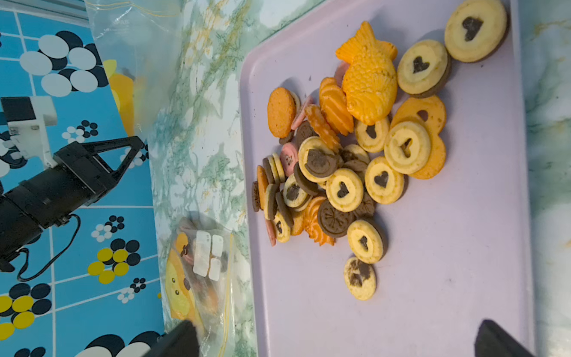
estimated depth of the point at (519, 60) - 12 cm.
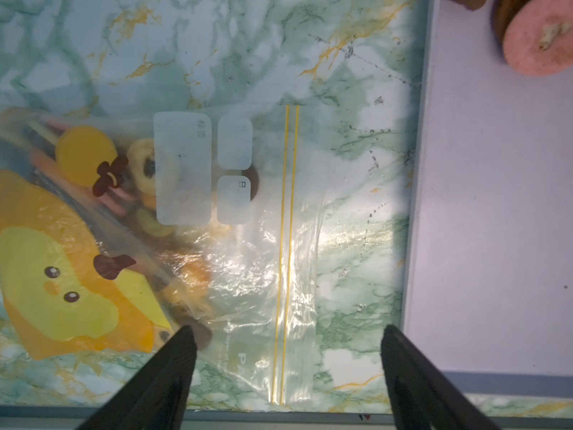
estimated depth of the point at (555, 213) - 14 cm.
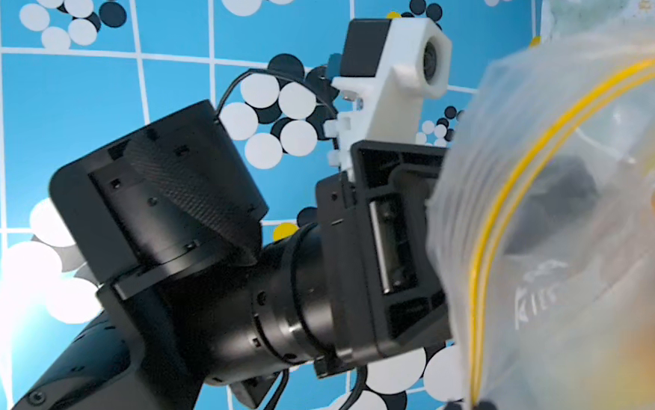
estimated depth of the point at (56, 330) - 59 cm.
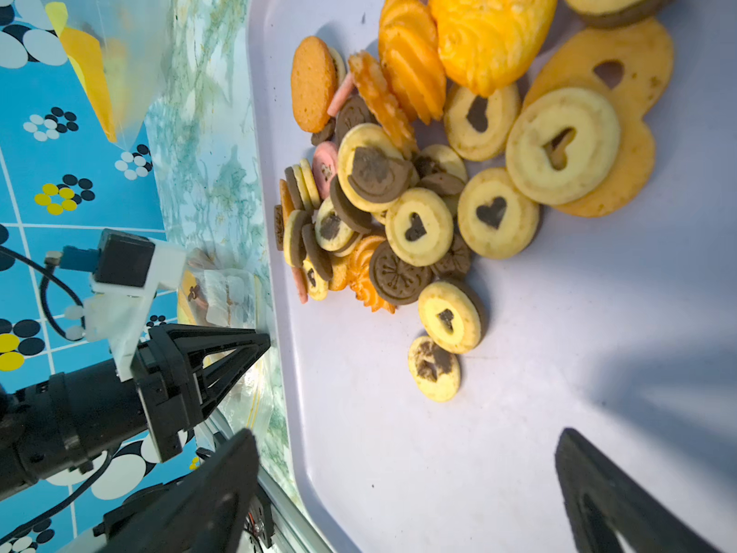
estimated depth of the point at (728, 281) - 7 cm.
